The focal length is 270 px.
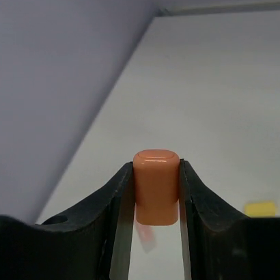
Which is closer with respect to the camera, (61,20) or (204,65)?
(204,65)

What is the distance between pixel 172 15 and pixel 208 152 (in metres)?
0.466

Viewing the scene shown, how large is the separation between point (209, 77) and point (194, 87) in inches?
1.44

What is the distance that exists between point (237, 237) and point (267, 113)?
1.475ft

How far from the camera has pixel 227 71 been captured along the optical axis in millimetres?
522

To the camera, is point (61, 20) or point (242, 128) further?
point (61, 20)

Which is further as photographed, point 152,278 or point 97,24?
point 97,24

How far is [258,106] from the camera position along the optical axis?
17.63 inches

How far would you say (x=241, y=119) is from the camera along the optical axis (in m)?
0.458

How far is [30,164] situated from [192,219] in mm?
646

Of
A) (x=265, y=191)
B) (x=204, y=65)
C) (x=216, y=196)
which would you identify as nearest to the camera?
(x=216, y=196)

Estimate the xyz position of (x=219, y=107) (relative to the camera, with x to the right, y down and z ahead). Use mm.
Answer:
(150, -61, 497)

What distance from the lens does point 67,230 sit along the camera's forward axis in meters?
0.064

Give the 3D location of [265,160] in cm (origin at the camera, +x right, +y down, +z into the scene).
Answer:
(19.4, 3.1, 40.2)

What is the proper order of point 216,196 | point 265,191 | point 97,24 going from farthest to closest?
point 97,24 → point 265,191 → point 216,196

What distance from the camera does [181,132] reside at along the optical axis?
52.6cm

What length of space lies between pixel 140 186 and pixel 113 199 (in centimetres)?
4.3

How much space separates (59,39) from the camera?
627 millimetres

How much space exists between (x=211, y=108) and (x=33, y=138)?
16.27 inches

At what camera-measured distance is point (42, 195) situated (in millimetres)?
703

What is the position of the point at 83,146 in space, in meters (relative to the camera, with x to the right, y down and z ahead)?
(-0.141, 0.016, 0.693)

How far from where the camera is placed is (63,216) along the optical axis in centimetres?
8.1

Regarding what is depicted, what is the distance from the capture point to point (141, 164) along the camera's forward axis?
135 millimetres
